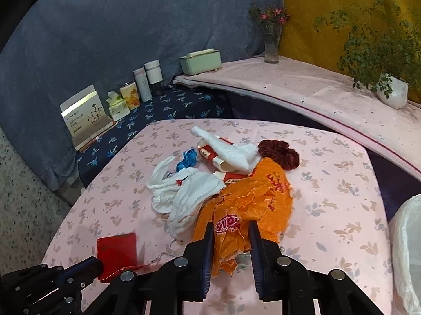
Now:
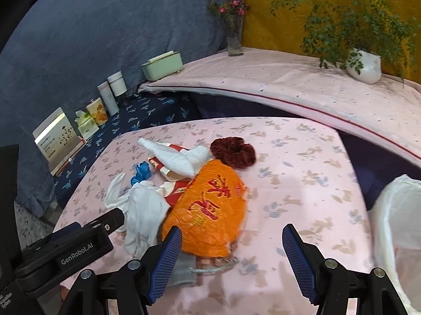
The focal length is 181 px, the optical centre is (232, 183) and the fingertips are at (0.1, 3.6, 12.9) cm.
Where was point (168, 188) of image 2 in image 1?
[219, 177]
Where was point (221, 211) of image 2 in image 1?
[277, 203]
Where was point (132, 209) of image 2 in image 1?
[188, 192]
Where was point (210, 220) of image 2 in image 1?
[268, 210]
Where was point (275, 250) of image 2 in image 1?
[315, 244]
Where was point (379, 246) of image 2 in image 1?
[398, 250]
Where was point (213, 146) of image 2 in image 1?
[262, 146]
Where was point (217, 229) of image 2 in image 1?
[273, 218]
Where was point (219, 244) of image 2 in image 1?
[273, 233]
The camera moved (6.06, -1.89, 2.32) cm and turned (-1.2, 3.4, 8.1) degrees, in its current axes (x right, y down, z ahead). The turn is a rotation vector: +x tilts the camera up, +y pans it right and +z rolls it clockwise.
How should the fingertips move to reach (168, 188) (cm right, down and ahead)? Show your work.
In image 1: (219, 177)
Lens distortion: too large to triangulate
Depth by eye ≈ 26.8 cm
Right of the camera ≈ -9.9 cm
Down from the camera ≈ 0.7 cm
Offset = (right, down, depth) − fingertips = (-9.9, 0.7, 26.8) − (0.1, 3.6, 12.9) = (-10.0, -2.9, 13.9) cm
Would closing now pinch that exact spot? no
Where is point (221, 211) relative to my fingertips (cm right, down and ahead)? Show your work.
In image 1: (277, 203)
Lens distortion: small
With the camera's turn undone = (277, 203) rotated by (1.2, -3.4, -8.1) degrees = (268, 193)
Disparity in x = 268 − 221 = 47 px
Pixels from centre = 268 − 232 = 36 px
Depth = (focal length × move right − pixels from centre × move ahead) / disparity = (181 × 6.06 − 36 × 2.32) / 47 = (1096.86 − 83.52) / 47 = 1013.34 / 47 = 21.6 cm
Right of the camera = (x − centre x) × depth / focal length = (221 − 232) × 21.6 / 181 = -1.3 cm
Down from the camera = (y − centre y) × depth / focal length = (211 − 183) × 21.6 / 181 = 3.3 cm
Offset = (right, down, depth) − fingertips = (-1.3, 3.3, 21.6) − (0.1, 3.6, 12.9) = (-1.4, -0.3, 8.7) cm
Would closing now pinch that exact spot? no
